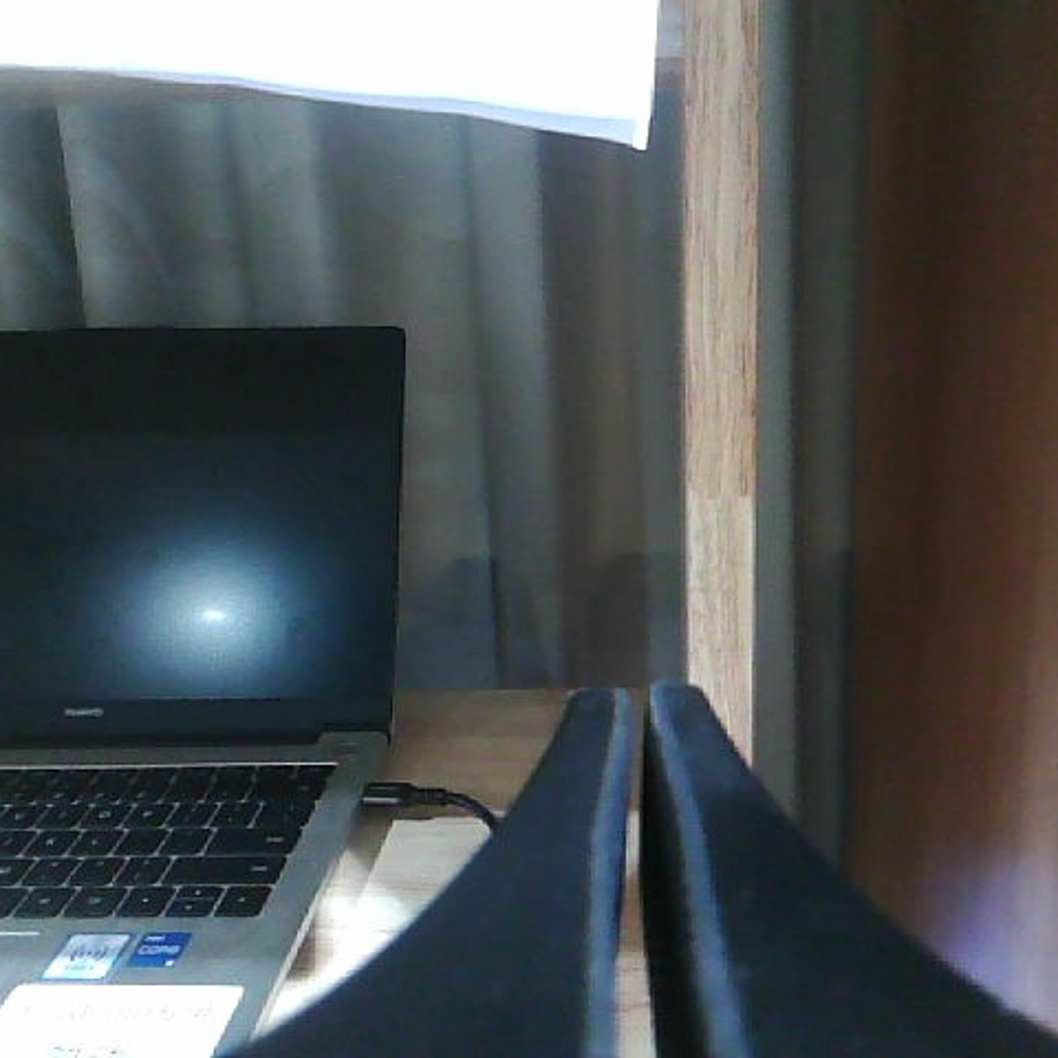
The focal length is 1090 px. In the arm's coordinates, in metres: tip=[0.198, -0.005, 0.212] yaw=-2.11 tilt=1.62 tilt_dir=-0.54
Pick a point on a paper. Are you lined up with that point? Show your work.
Paper: pixel (42, 1019)
Spot straight below the gripper: below the image
Error right in the image ≈ -0.189 m
Error up in the image ≈ 0.183 m
Image right, in the arm's axes = (cos(yaw), sin(yaw)) = (cos(-2.11), sin(-2.11)) = (-0.513, -0.858)
Image up, in the arm's axes = (-sin(yaw), cos(yaw)) = (0.858, -0.513)
Move = error right × image right + error up × image up = -0.189 × (-0.513, -0.858) + 0.183 × (0.858, -0.513) = (0.254, 0.068) m
New position = tip + move = (0.198, -0.005) + (0.254, 0.068) = (0.452, 0.063) m
Length of the move = √(0.254² + 0.068²) = 0.263 m
Lined up (within 0.02 m)? 0.263 ≥ 0.02, so no
